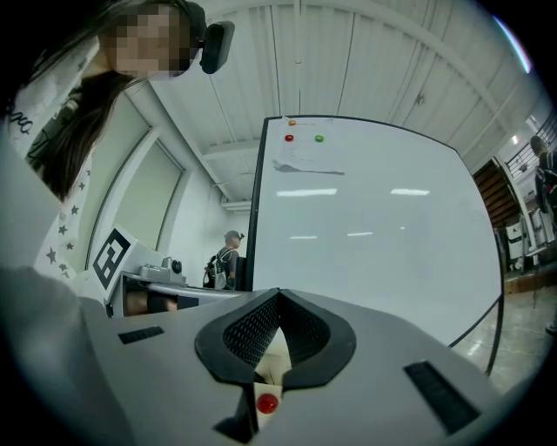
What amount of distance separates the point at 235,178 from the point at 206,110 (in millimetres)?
1244

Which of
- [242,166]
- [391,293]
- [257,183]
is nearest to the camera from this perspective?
[391,293]

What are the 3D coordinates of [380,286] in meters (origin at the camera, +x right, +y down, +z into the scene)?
(0.196, 0.123, 0.203)

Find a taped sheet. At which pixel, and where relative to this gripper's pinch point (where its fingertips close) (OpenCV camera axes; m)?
(305,165), offset (0.074, -0.202, 0.222)

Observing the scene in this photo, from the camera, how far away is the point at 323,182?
303mm

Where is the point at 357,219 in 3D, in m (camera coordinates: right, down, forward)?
(0.167, -0.007, 0.259)

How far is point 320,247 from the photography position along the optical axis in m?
0.250

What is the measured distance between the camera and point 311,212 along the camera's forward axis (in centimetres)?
28.0

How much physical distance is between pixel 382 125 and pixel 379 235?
47.5 cm

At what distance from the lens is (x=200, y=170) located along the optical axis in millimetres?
1977

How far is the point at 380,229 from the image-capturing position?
24.2 cm

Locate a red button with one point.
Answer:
(267, 403)

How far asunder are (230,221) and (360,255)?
10.172 feet

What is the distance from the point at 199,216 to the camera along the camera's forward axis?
2056mm

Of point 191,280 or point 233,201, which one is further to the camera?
point 233,201

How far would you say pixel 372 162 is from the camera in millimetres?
306

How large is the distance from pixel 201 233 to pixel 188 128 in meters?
1.689

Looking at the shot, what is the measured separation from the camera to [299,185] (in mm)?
308

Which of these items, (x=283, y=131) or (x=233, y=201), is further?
(x=233, y=201)
